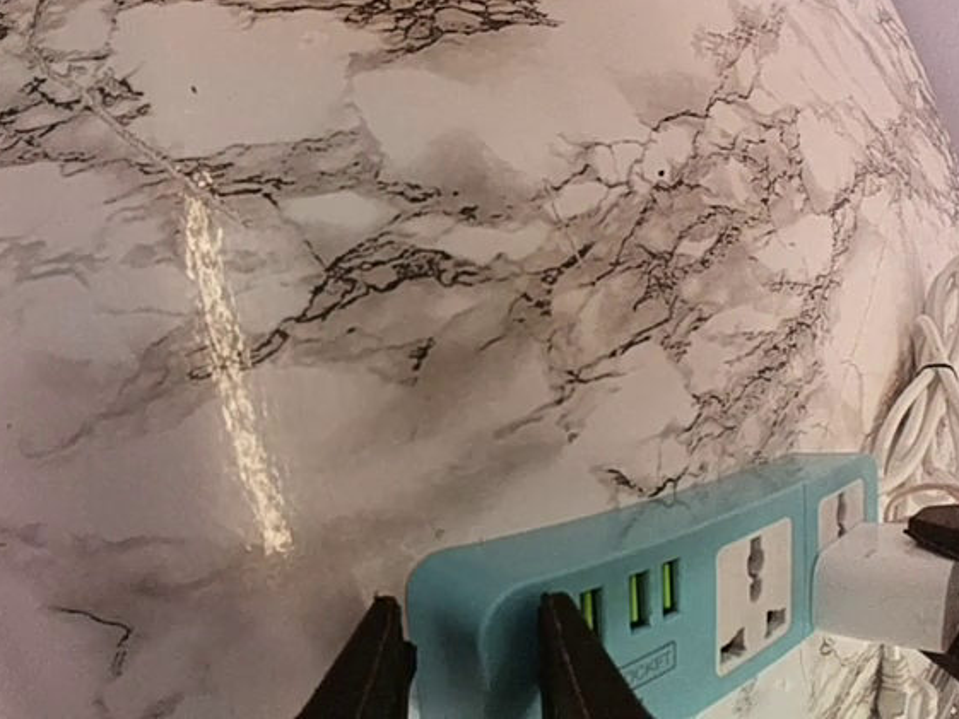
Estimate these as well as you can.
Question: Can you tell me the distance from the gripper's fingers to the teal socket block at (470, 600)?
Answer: 0.5 cm

